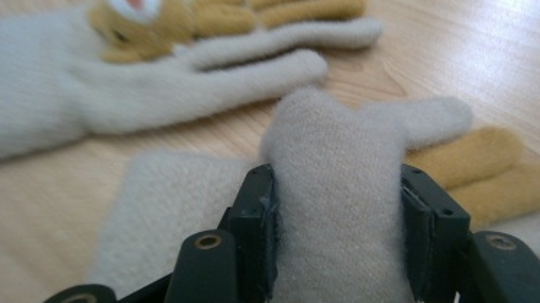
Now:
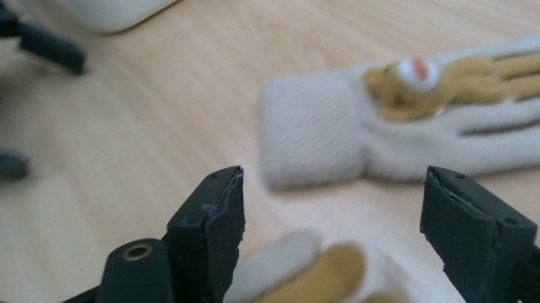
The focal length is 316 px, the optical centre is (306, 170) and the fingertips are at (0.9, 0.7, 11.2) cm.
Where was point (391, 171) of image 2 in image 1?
[112, 123]
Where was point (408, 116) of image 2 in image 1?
[135, 56]
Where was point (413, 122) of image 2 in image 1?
[141, 62]
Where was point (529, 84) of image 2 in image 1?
[279, 12]
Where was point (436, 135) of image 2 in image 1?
[167, 74]
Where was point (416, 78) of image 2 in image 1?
[131, 8]
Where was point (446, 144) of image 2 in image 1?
[179, 83]
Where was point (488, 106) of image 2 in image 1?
[235, 37]
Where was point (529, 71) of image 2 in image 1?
out of view
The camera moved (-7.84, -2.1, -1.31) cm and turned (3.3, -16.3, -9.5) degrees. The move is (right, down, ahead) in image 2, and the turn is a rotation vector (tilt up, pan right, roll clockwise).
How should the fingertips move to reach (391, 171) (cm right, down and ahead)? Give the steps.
In image 1: (112, 123)
Lens distortion: small
Without the rotation = (112, 123) rotated by (-3.3, 16.3, 9.5) degrees = (228, 125)
Disparity in x = 228 - 391 = -163 px
Pixels from centre = 228 - 306 = -78 px
Depth = (focal length * move right - pixels from centre * move ahead) / disparity = (316 * (-7.84) - (-78) * (-1.31)) / (-163) = (-2477.44 - 102.18) / (-163) = -2579.62 / (-163) = 15.8 cm
Right of the camera = (x - centre x) * depth / focal length = (391 - 306) * 15.8 / 316 = 4.2 cm
Down from the camera = (y - centre y) * depth / focal length = (171 - 170) * 15.8 / 316 = 0.1 cm
From the fingertips = (right, down, depth) - fingertips = (4.2, 0.1, 15.8) - (0.9, 0.7, 11.2) = (3.3, -0.6, 4.6) cm
Between the fingers? no
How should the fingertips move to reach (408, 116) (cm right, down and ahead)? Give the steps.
In image 1: (135, 56)
Lens distortion: small
Without the rotation = (135, 56) rotated by (-3.3, 16.3, 9.5) degrees = (257, 69)
Disparity in x = 257 - 408 = -151 px
Pixels from centre = 257 - 306 = -49 px
Depth = (focal length * move right - pixels from centre * move ahead) / disparity = (316 * (-7.84) - (-49) * (-1.31)) / (-151) = (-2477.44 - 64.19) / (-151) = -2541.63 / (-151) = 16.8 cm
Right of the camera = (x - centre x) * depth / focal length = (408 - 306) * 16.8 / 316 = 5.4 cm
Down from the camera = (y - centre y) * depth / focal length = (116 - 170) * 16.8 / 316 = -2.9 cm
From the fingertips = (right, down, depth) - fingertips = (5.4, -2.9, 16.8) - (0.9, 0.7, 11.2) = (4.5, -3.6, 5.6) cm
Between the fingers? no
